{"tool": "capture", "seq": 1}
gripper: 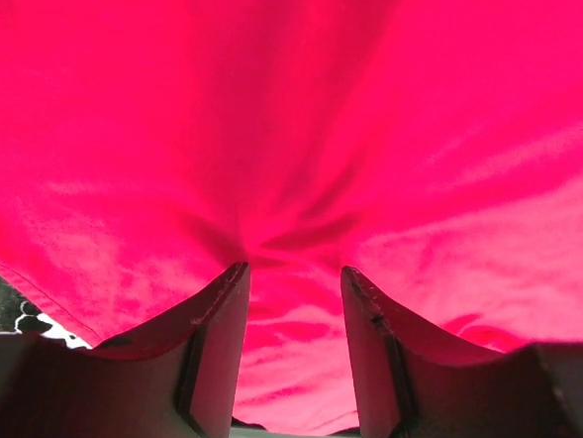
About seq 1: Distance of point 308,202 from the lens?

13.9 centimetres.

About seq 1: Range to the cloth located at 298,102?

11.3 centimetres.

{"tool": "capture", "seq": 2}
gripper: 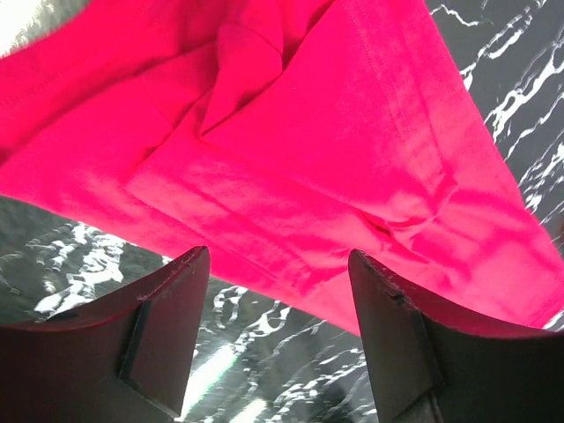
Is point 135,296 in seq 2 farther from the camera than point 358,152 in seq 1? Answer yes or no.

No.

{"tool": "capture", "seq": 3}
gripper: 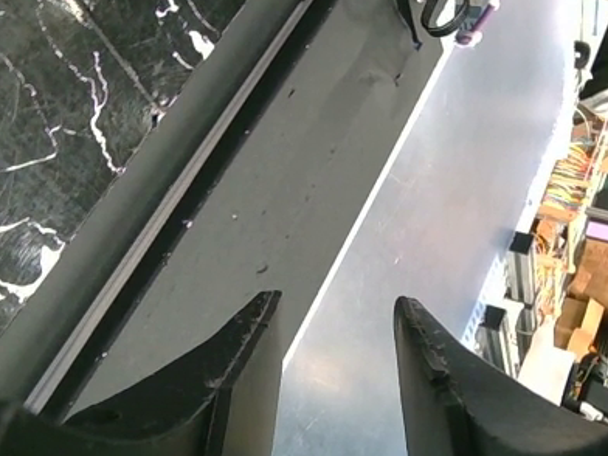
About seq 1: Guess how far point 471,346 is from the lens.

7.4 centimetres.

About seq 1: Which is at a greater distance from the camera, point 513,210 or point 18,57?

Point 513,210.

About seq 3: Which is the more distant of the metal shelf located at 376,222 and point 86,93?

The metal shelf located at 376,222.

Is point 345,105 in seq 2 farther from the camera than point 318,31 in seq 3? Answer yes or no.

No.

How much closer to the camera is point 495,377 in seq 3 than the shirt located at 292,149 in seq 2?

10.0 centimetres.

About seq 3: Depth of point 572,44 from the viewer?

80.5 centimetres.

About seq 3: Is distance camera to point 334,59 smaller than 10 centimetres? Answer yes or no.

No.

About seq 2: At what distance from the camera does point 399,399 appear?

9.0 centimetres.

